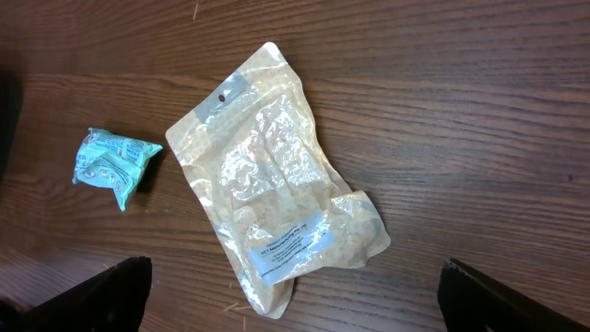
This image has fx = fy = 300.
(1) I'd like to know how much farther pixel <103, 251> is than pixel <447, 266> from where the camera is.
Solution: about 299 mm
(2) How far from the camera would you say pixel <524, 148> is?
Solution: about 222 mm
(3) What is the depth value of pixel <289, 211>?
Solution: about 256 mm
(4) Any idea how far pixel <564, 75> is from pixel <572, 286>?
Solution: about 150 mm
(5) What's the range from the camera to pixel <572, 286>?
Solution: about 205 mm
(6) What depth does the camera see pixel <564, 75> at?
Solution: about 216 mm
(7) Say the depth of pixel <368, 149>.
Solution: about 267 mm
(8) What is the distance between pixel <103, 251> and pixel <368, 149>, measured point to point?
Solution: about 361 mm
